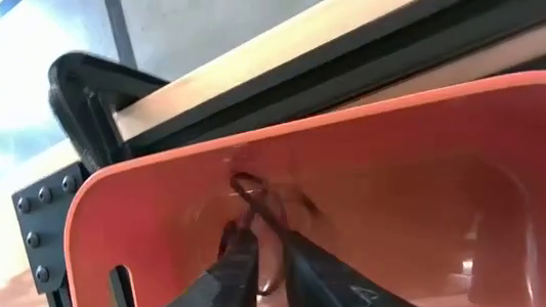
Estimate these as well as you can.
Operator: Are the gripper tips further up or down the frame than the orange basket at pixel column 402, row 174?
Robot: down
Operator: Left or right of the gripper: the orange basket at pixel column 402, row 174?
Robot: right
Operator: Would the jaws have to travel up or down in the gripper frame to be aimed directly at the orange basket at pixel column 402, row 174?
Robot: up
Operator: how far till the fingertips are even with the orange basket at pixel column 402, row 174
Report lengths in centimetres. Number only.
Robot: 1.2
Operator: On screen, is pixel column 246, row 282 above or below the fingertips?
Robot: below
